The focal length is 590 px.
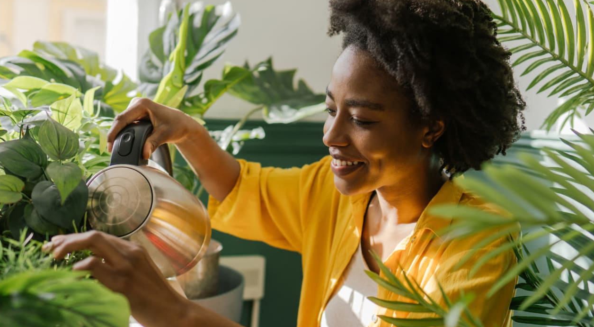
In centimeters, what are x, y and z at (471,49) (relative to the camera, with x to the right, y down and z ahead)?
(27, -18, 91)

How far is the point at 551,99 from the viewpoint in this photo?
4.41 feet

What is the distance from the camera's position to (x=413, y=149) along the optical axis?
3.20ft

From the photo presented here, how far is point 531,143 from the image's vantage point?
1327 mm

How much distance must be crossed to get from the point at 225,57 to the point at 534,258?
1365mm

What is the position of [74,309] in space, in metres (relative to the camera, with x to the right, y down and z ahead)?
(-0.15, 0.10, 0.40)

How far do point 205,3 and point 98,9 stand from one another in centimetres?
237

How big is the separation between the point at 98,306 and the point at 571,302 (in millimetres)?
506

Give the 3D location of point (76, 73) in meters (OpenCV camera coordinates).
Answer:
(-0.43, -0.18, 1.17)

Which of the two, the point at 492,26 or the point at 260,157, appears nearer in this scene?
the point at 492,26

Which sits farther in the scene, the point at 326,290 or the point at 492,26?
the point at 326,290

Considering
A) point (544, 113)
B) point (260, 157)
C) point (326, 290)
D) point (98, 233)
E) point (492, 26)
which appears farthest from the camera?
point (260, 157)

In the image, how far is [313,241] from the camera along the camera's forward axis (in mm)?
1184

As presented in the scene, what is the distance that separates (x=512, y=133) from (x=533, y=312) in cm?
48

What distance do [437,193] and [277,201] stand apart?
33 centimetres

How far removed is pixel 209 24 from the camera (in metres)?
1.28

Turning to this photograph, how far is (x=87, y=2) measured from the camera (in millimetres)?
4003

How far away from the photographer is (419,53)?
35.3 inches

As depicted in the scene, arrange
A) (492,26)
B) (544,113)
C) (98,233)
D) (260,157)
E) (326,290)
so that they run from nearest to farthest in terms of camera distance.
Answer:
(98,233), (492,26), (326,290), (544,113), (260,157)

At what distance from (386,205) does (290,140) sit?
64cm

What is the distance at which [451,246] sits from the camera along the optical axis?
2.76 ft

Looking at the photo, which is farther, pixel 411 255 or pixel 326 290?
pixel 326 290

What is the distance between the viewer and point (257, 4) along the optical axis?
1.65 metres
